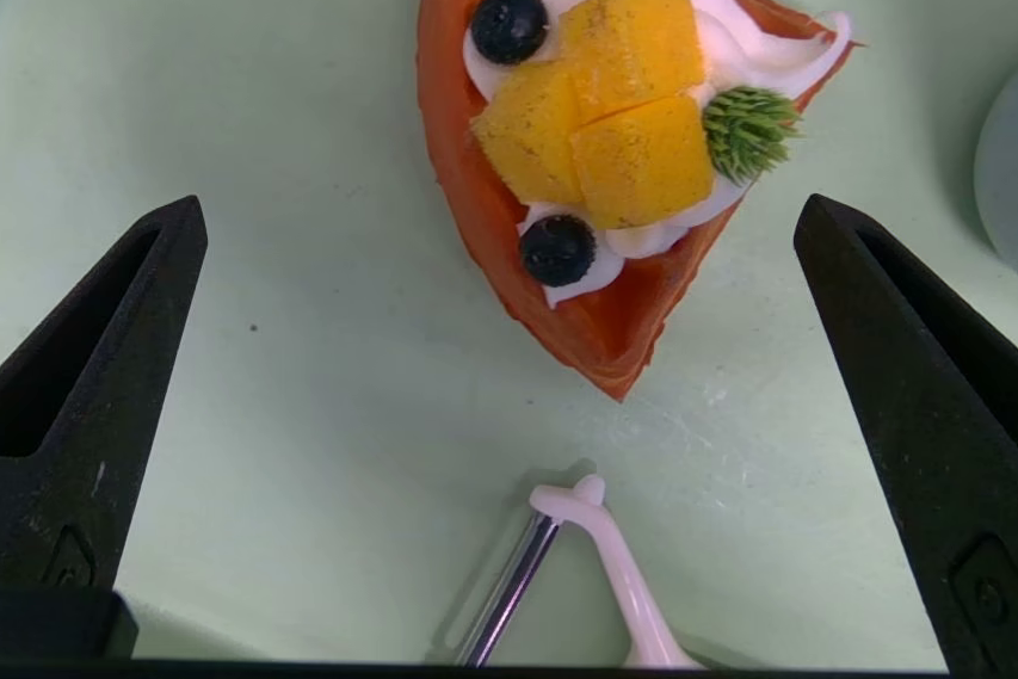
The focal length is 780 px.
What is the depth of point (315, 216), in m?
0.182
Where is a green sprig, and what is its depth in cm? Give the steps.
Location: (751, 116)
Opposite edges: (709, 151), (793, 105)
Size in pixels = √((793 - 709)² + (151 - 105)²) = 96 px
Physical size ≈ 1.5 cm
Depth = focal length · physical size / size in pixels = 780 · 1.5 / 96 = 12.2 cm
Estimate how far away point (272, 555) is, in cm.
19.3
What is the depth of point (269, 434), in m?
0.189
